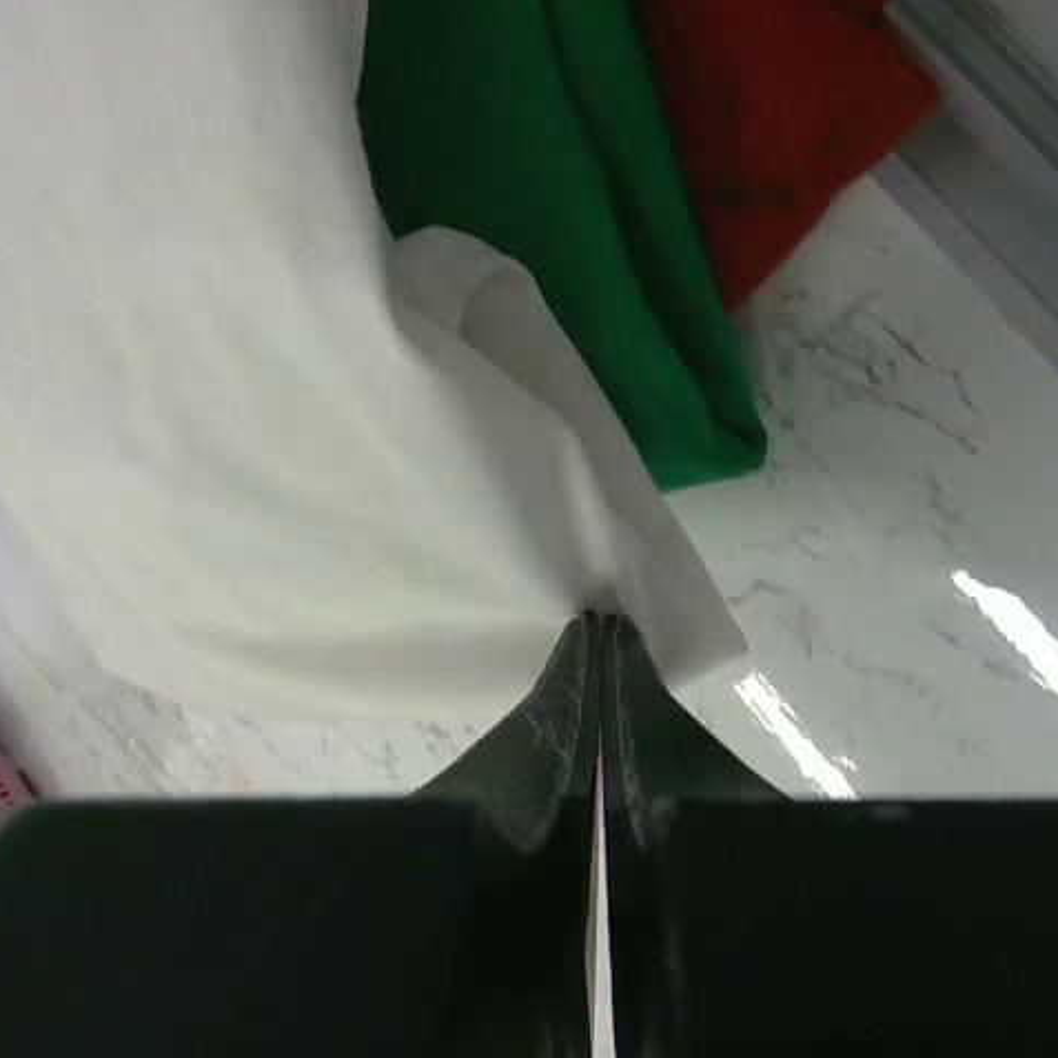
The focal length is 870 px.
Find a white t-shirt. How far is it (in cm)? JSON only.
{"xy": [218, 415], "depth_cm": 15.4}
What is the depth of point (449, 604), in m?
0.153
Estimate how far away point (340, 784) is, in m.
0.341
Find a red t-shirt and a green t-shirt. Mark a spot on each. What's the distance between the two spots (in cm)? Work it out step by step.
Red t-shirt: pixel (784, 116), depth ≈ 13.1 cm
Green t-shirt: pixel (573, 194), depth ≈ 13.8 cm
Offset in the image plane ≈ 3.4 cm
Depth offset = 13.8 − 13.1 = 0.7 cm
Total distance = √(offset in the image plane² + depth offset²) = √(3.4² + 0.7²) = 3.5 cm
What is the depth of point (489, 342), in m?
0.138
